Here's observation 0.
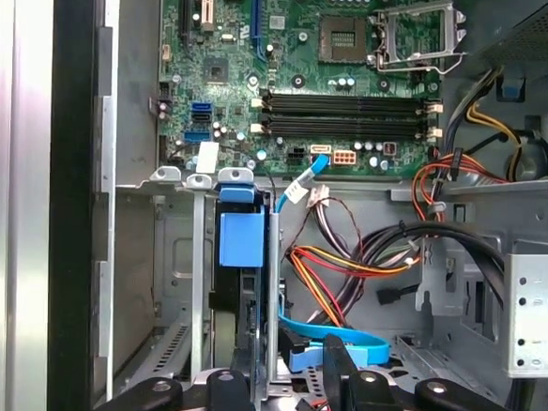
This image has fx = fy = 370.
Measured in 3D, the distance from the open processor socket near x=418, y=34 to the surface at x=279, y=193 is 18 cm.
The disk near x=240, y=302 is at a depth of 19 cm.
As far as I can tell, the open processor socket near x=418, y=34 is 32 cm from the camera.
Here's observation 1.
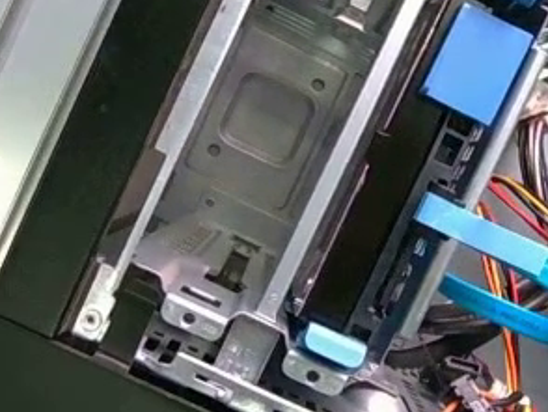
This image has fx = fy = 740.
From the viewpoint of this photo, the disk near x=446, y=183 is 20 cm away.
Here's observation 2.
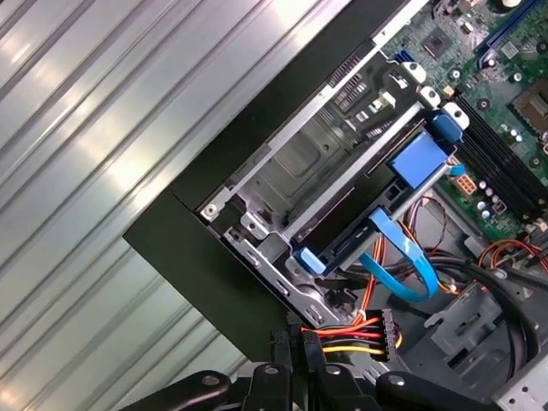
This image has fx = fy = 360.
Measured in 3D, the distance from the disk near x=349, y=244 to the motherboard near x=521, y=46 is 28 cm.
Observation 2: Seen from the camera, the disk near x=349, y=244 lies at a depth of 21 cm.
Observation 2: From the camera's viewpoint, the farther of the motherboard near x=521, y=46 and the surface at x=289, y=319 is the motherboard near x=521, y=46.
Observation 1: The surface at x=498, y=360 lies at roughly 35 cm from the camera.
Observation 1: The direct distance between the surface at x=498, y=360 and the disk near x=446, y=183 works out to 18 cm.
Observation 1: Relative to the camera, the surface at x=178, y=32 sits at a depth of 17 cm.
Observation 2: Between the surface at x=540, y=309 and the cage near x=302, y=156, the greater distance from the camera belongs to the cage near x=302, y=156.
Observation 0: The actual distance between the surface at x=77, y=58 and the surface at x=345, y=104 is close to 22 cm.
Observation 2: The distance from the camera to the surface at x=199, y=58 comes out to 35 cm.
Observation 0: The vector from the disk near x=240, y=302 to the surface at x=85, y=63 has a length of 13 cm.
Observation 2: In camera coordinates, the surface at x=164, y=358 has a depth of 37 cm.
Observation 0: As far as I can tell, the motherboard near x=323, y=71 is 32 cm from the camera.
